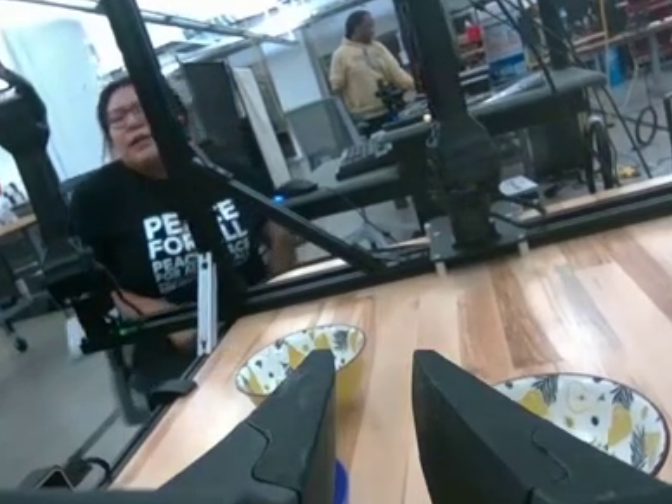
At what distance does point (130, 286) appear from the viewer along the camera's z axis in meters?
0.926

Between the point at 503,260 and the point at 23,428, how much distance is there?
2876 mm

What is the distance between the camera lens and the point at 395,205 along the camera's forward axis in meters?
1.287

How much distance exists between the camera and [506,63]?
5.014 ft

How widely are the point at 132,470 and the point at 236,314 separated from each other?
338mm

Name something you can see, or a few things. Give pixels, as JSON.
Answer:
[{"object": "black T-shirt", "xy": [163, 217]}]

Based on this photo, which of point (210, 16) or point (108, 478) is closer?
point (108, 478)

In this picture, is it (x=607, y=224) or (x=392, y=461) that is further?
(x=607, y=224)

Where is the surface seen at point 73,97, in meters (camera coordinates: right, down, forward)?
(-1.679, -0.985, 3.566)

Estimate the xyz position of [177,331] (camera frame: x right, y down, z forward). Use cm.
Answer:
(-24.0, 12.1, 84.0)

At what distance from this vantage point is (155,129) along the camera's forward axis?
0.750 metres

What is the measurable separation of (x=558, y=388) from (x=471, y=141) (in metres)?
0.408

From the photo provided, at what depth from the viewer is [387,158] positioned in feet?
4.200

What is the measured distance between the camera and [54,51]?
3.513 m

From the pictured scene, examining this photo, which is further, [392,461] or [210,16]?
[210,16]

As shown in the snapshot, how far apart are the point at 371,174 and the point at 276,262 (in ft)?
1.500

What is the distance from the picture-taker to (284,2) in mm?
4367

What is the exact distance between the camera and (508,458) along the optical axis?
0.064 m
